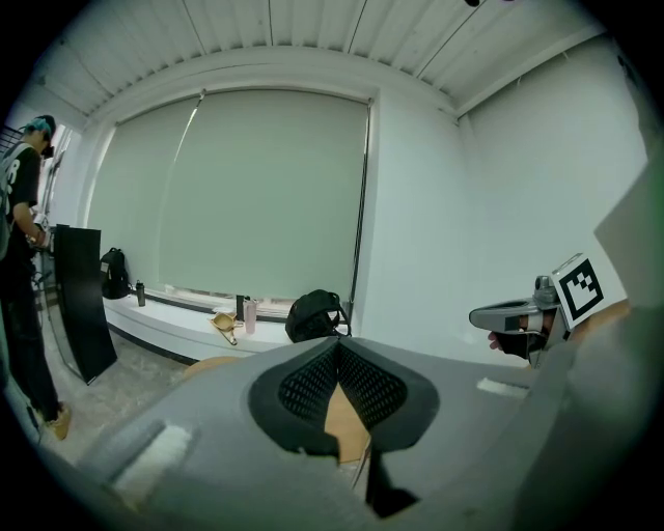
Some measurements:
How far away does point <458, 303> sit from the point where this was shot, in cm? 119.2 cm
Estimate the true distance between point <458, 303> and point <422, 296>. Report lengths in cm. 46.7 cm
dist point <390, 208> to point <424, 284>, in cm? 62.9 cm
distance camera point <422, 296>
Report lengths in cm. 110.8 cm
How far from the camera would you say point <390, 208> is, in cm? 101.4 cm
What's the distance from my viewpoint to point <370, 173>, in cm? 110.6 cm
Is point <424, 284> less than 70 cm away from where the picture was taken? no
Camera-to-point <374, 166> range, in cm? 105.4 cm
